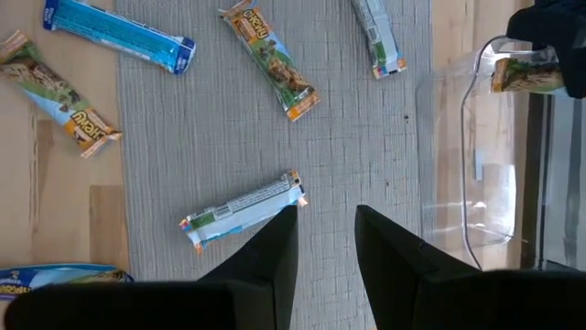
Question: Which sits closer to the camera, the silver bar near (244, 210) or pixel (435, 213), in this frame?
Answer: silver bar near (244, 210)

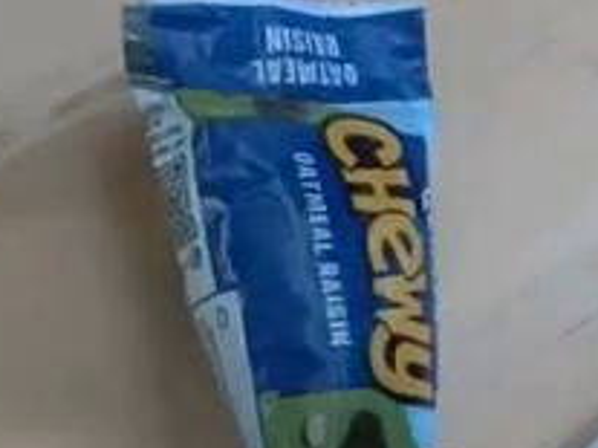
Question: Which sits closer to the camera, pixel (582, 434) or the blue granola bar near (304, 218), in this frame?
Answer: blue granola bar near (304, 218)

